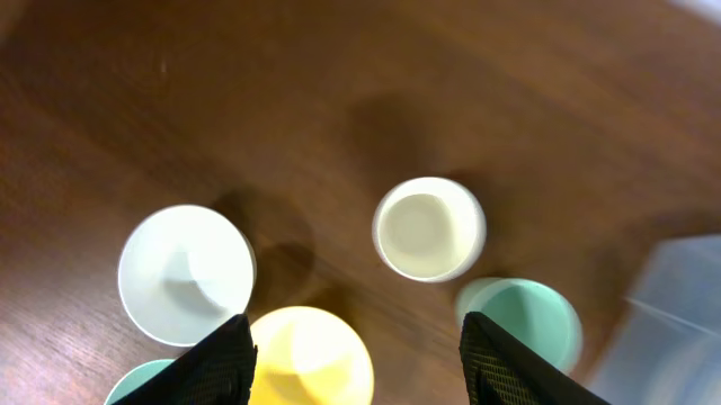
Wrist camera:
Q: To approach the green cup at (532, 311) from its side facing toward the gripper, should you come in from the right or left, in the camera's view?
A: left
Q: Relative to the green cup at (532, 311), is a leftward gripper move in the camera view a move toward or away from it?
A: away from
